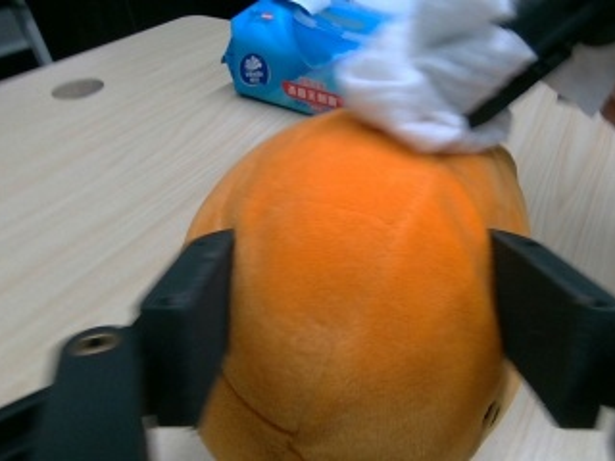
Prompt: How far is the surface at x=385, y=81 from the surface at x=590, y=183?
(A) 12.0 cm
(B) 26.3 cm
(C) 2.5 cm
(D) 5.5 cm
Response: B

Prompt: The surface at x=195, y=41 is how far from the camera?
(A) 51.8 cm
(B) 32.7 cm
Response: A

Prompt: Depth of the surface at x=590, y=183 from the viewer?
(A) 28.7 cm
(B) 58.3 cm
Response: A

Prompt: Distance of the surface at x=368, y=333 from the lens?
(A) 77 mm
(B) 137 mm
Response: A

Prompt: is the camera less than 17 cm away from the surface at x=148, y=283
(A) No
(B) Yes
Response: A

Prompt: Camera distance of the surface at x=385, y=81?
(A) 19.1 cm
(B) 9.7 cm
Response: B

